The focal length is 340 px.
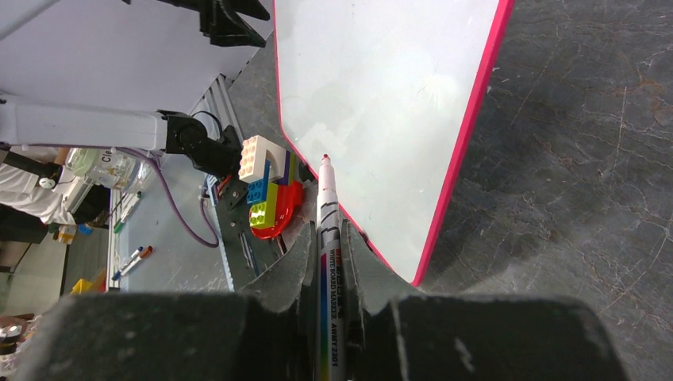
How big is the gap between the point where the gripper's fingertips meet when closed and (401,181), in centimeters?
14.5

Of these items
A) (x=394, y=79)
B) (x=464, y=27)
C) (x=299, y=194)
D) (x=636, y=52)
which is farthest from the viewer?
(x=299, y=194)

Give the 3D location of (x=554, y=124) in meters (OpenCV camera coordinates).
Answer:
(0.205, -0.063, 0.317)

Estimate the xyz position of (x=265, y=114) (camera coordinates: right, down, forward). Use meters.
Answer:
(-0.132, -0.146, 0.653)

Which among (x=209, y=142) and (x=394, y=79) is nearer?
(x=394, y=79)

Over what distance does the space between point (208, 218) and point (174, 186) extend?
0.21 meters

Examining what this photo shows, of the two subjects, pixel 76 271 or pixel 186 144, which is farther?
pixel 76 271

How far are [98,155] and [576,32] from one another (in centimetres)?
101.2

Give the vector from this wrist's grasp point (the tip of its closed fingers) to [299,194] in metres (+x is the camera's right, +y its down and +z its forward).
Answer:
(-0.049, -0.013, 0.349)

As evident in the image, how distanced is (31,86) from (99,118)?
398mm

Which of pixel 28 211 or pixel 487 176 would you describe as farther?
pixel 28 211

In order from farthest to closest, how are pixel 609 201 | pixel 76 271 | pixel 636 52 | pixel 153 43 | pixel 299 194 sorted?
pixel 76 271
pixel 153 43
pixel 299 194
pixel 636 52
pixel 609 201

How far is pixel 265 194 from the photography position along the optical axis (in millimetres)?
488

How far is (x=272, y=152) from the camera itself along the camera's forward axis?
516 millimetres

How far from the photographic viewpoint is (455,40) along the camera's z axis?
0.20 meters

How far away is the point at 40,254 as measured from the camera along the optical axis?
14.491ft

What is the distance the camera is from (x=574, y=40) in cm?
32.9

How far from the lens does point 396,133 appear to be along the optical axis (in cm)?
26.8

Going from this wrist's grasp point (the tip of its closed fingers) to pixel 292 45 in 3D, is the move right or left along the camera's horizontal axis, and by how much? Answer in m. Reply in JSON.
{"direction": "left", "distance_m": 0.050}

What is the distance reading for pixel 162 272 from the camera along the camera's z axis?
717mm

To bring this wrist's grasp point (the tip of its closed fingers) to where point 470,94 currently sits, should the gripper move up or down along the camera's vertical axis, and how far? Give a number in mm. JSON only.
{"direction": "up", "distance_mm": 74}

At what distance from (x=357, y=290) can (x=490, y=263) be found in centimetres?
28.0

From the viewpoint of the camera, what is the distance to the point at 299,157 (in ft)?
1.68

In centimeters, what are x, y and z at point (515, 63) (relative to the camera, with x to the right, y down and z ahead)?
(19.1, -13.5, 36.1)

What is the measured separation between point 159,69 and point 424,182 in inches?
29.99

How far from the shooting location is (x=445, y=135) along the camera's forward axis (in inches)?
8.96

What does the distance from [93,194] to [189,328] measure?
65.91 inches
